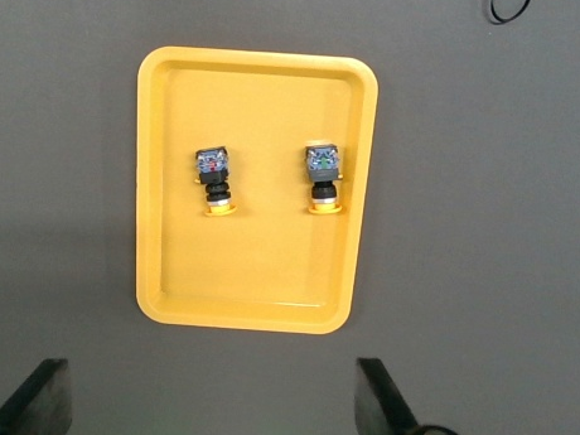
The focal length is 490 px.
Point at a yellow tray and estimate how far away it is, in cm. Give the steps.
Location: (270, 266)
Opposite edges: (241, 328), (260, 53)
Size in pixels = √((260 − 241)² + (328 − 53)²) = 276 px
Physical size ≈ 33.2 cm
Distance = focal length × physical size ÷ size in pixels = 490 × 33.2 ÷ 276 = 58.9 cm
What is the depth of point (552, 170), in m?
0.57
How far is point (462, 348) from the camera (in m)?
0.64
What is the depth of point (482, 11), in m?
0.53
